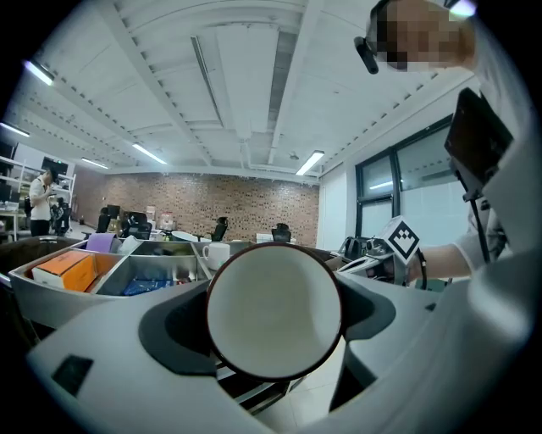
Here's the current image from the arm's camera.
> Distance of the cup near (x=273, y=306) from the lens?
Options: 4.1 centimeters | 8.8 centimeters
8.8 centimeters
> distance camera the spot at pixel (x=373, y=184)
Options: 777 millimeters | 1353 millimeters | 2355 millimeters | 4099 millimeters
2355 millimeters
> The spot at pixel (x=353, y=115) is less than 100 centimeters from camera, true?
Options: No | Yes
No
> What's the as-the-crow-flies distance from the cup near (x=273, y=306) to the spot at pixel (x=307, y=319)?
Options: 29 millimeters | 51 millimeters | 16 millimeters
29 millimeters
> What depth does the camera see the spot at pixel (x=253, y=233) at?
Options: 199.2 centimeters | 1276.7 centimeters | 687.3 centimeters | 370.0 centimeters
370.0 centimeters
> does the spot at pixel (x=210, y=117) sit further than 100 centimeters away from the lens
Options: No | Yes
Yes
